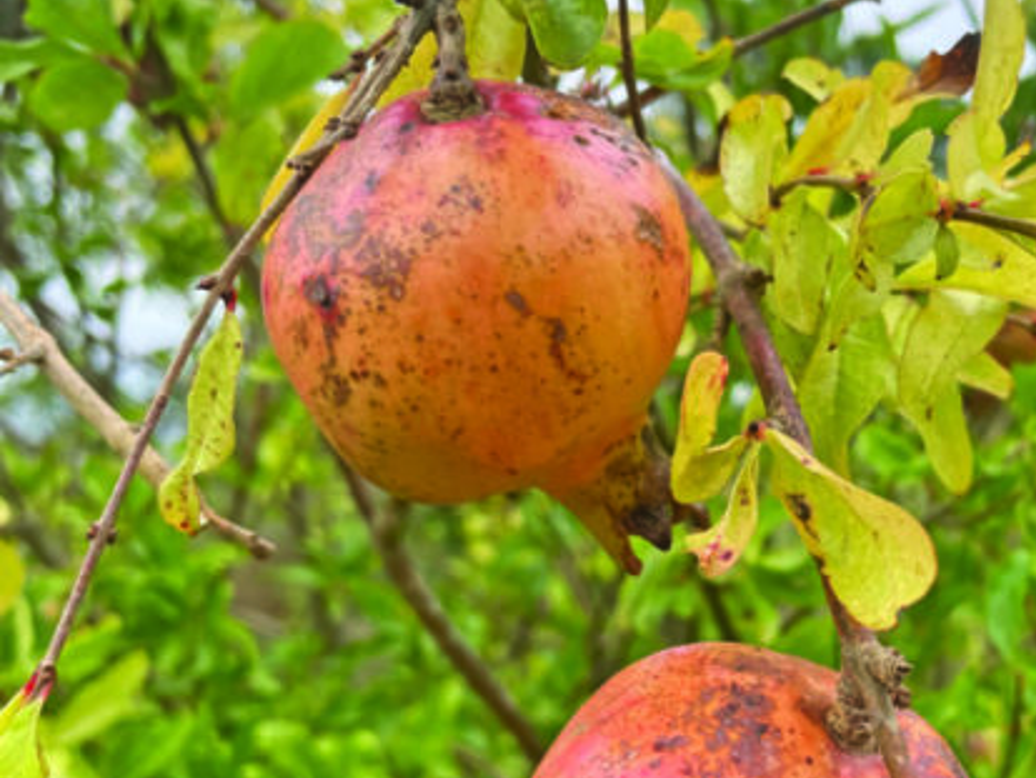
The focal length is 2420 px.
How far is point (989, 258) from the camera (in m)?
0.42
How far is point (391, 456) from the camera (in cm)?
42.1
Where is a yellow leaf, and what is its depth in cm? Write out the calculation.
Pixel: (852, 536)
Opposite edges: (764, 431), (912, 601)
Span in pixels = √((912 - 764)² + (601 - 431)²) = 225 px
Real span ≈ 3.7 cm
Distance from the camera = focal length · real span / span in pixels = 2420 · 3.7 / 225 = 39.8 cm
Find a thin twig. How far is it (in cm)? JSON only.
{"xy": [251, 243], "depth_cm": 41.4}
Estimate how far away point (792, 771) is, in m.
0.41
